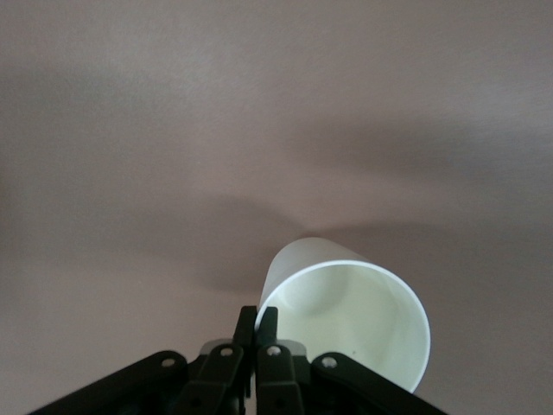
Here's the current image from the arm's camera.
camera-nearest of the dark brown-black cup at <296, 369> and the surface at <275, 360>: Not in this picture.
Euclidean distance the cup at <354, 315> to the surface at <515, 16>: 0.20 metres.
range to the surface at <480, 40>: 0.20 metres.
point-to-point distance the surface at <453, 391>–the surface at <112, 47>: 0.36 metres.
